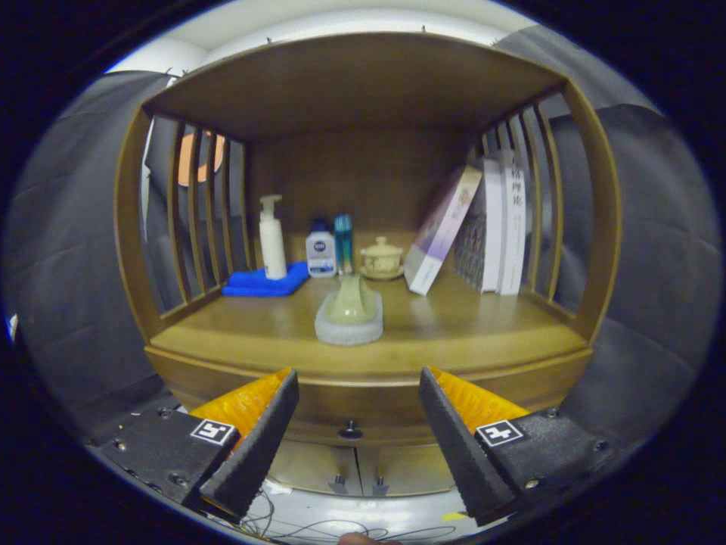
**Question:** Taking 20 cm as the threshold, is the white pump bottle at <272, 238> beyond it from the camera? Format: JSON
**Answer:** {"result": true}

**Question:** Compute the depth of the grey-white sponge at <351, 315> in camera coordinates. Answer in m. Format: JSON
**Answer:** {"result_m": 0.237}

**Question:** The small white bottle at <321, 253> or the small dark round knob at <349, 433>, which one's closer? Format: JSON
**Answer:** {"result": "small dark round knob"}

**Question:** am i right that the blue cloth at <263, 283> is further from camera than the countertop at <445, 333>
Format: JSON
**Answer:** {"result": true}

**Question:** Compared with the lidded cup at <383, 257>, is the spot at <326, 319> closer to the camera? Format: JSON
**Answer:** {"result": true}

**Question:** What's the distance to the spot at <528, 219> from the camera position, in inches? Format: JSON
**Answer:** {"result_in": 12.7}

